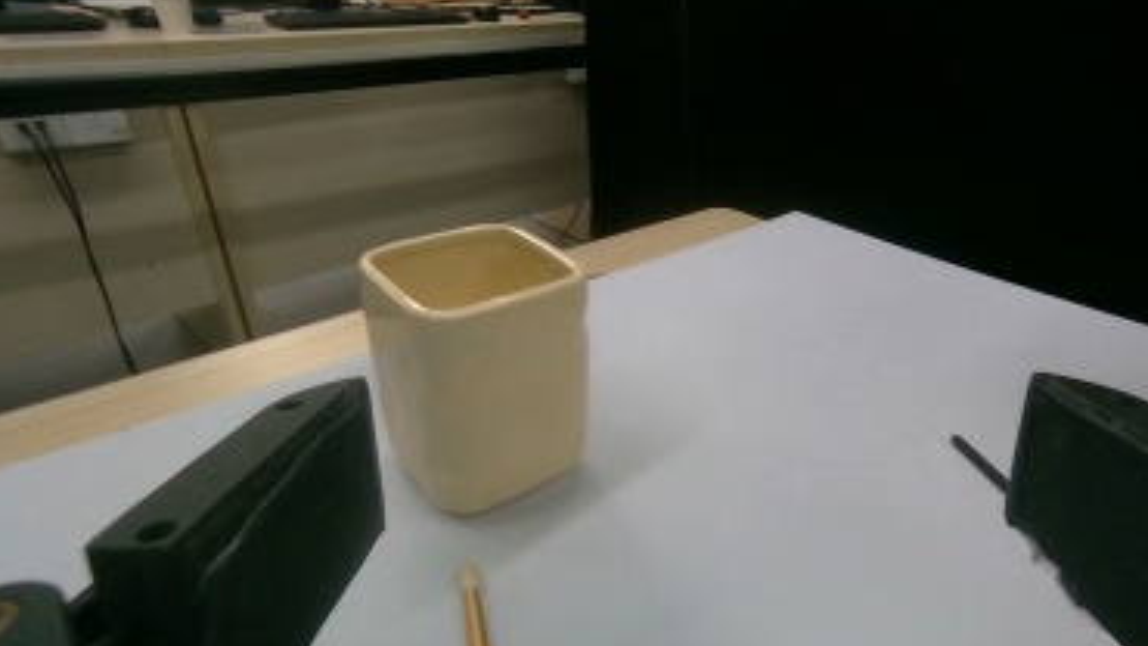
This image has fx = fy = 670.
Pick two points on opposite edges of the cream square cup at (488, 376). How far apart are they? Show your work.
Actual size ≈ 13.0 cm
Edge pixels: (462, 228), (510, 497)
Size in the image = sqrt((510 - 462)^2 + (497 - 228)^2) = 273 px
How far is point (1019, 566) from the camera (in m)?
0.297
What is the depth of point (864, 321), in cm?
49.3
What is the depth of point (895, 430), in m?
0.381
